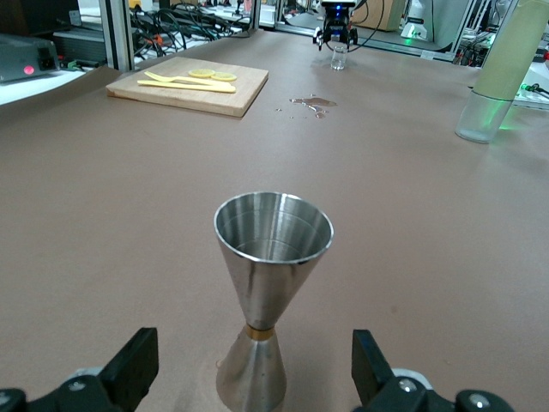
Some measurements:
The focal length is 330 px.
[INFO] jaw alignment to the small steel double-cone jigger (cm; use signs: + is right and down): [0.8, -5.0]
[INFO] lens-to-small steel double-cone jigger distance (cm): 15.7
